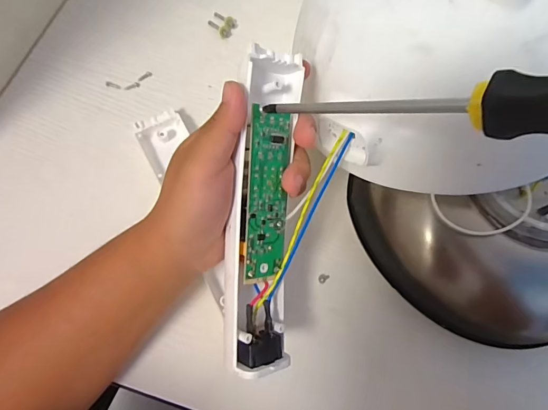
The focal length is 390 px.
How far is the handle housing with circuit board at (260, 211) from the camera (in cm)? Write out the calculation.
Edge pixels: (270, 52), (251, 377)
True size ~ 20.1 cm
Size in pixels = sqrt((270 - 251)**2 + (377 - 52)**2) = 326 px
Distance = focal length * true size / size in pixels = 390 * 20.1 / 326 = 24.0 cm
